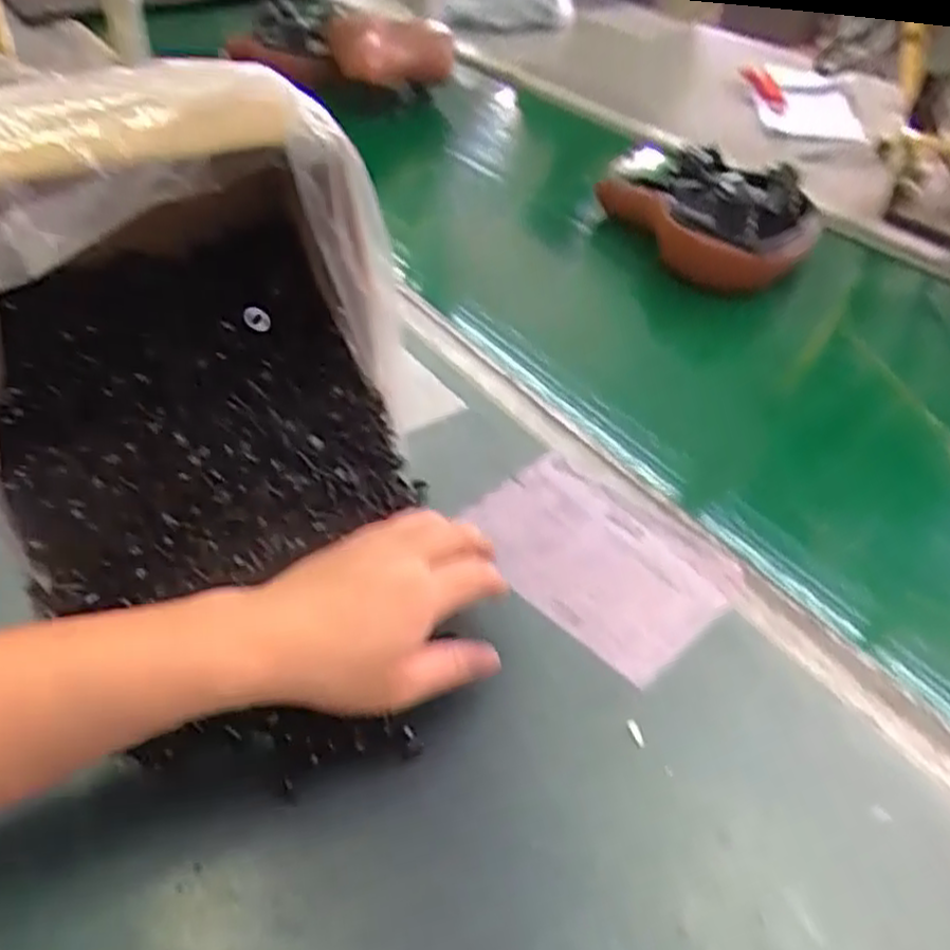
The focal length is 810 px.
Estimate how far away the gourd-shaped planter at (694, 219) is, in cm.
88.0
